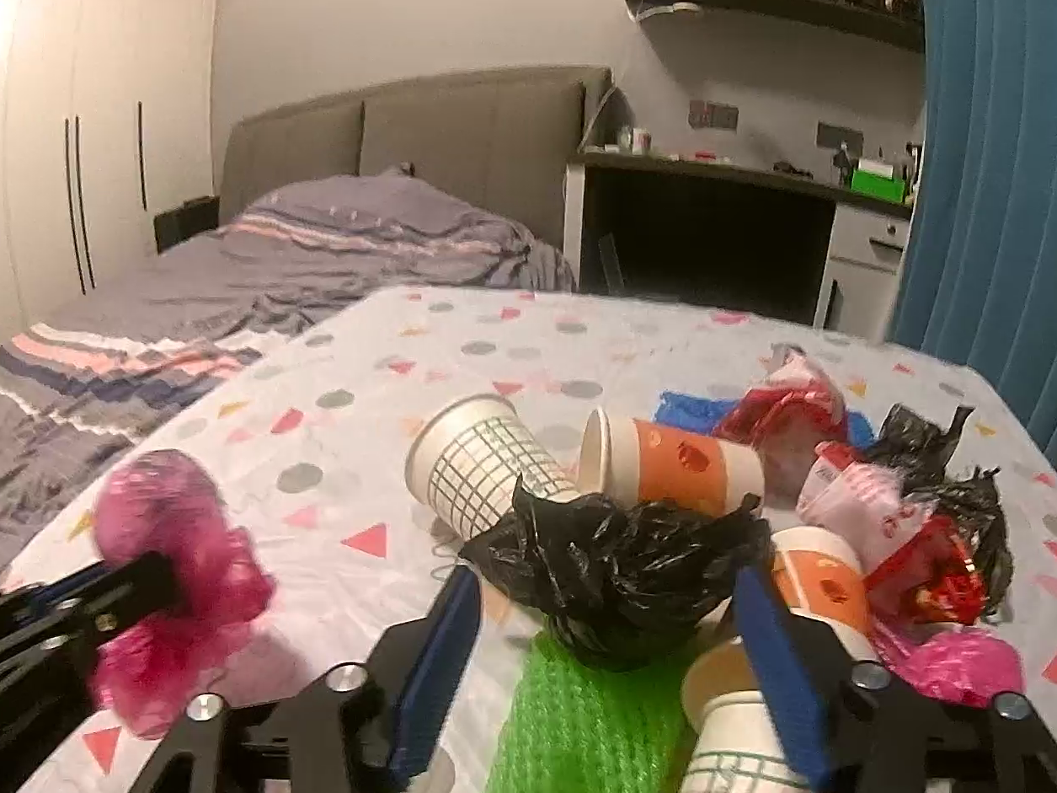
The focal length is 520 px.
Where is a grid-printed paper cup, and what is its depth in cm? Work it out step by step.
Pixel: (471, 451)
Opposite edges: (436, 512), (531, 434)
Size in the image = √((531 − 436)² + (512 − 434)²) = 123 px
Actual size ≈ 6.0 cm
Distance from the camera = focal length × actual size ÷ size in the image = 520 × 6.0 ÷ 123 = 25.4 cm
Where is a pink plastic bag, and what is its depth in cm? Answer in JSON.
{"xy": [162, 504], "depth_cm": 12.0}
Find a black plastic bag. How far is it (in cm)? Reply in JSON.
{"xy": [625, 584], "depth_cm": 14.4}
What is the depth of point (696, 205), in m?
1.48
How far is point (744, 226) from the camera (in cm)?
142.9
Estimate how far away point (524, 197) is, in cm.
154.5
